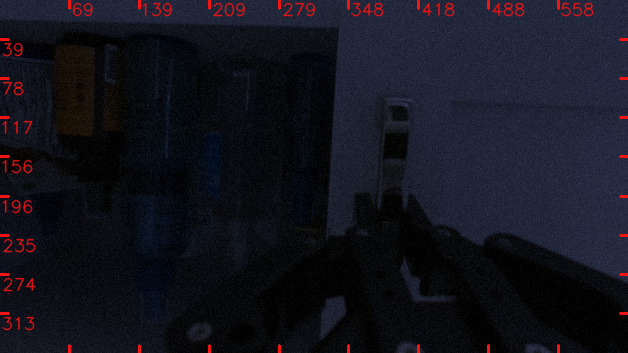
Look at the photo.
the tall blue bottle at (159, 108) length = 0.20 m.
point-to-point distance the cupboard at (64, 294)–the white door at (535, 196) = 0.43 m.
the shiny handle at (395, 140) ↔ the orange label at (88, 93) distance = 0.20 m.
